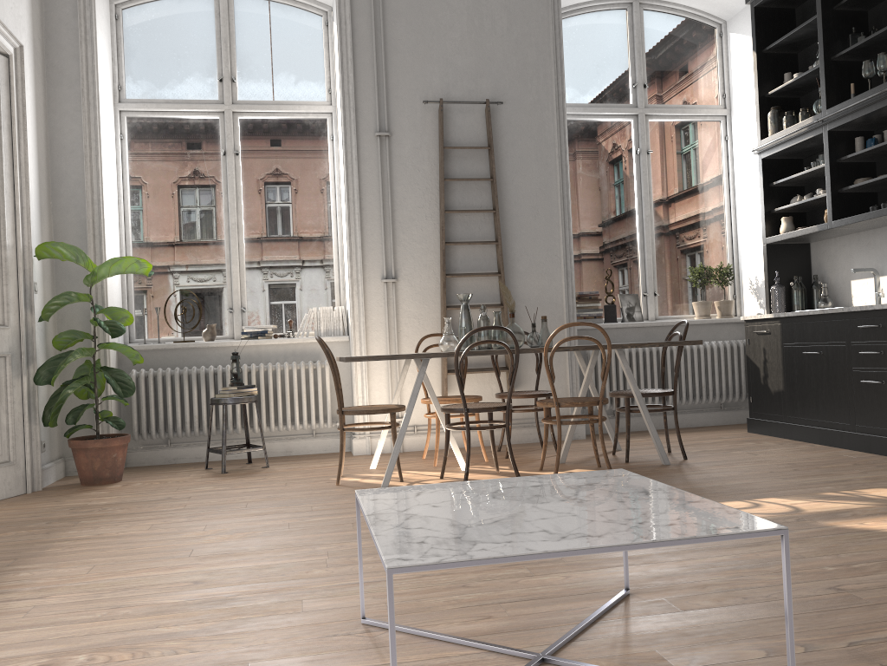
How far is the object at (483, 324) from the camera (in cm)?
510.8
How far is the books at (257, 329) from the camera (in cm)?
621.4
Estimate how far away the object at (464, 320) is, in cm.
520.0
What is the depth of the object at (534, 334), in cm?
516.1
